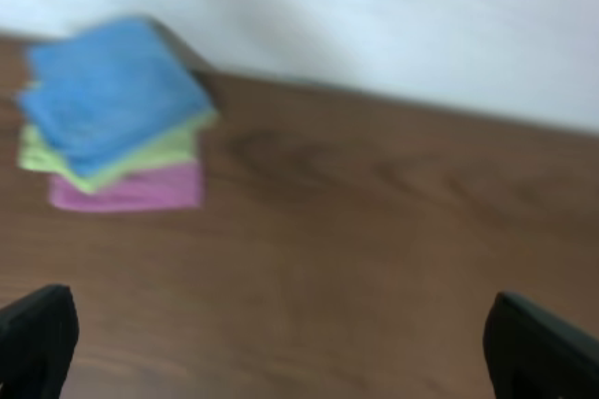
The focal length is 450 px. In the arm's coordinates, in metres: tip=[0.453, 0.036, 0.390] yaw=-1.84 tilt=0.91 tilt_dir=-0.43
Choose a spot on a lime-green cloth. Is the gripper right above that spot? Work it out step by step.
Lime-green cloth: at (169, 150)
Going straight down, the gripper lands at: (196, 349)
Error right in the image ≈ -0.048 m
Error up in the image ≈ 0.199 m
Image right, in the arm's axes = (cos(yaw), sin(yaw)) = (cos(-1.84), sin(-1.84)) = (-0.266, -0.964)
Image up, in the arm's axes = (-sin(yaw), cos(yaw)) = (0.964, -0.266)
Move = error right · image right + error up · image up = -0.048 · (-0.266, -0.964) + 0.199 · (0.964, -0.266) = (0.205, -0.007) m
Target = tip + move = (0.453, 0.036) + (0.205, -0.007) = (0.658, 0.029) m
Length of the move = √(0.205² + (-0.007)²) = 0.205 m
Lined up (within 0.02 m)? 0.205 ≥ 0.02, so no
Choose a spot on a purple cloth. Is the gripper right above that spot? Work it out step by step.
Purple cloth: at (159, 188)
Going straight down, the gripper lands at: (196, 349)
Error right in the image ≈ -0.054 m
Error up in the image ≈ 0.162 m
Image right, in the arm's axes = (cos(yaw), sin(yaw)) = (cos(-1.84), sin(-1.84)) = (-0.266, -0.964)
Image up, in the arm's axes = (-sin(yaw), cos(yaw)) = (0.964, -0.266)
Move = error right · image right + error up · image up = -0.054 · (-0.266, -0.964) + 0.162 · (0.964, -0.266) = (0.171, 0.009) m
Target = tip + move = (0.453, 0.036) + (0.171, 0.009) = (0.624, 0.045) m
Length of the move = √(0.171² + 0.009²) = 0.171 m
Lined up (within 0.02 m)? 0.171 ≥ 0.02, so no
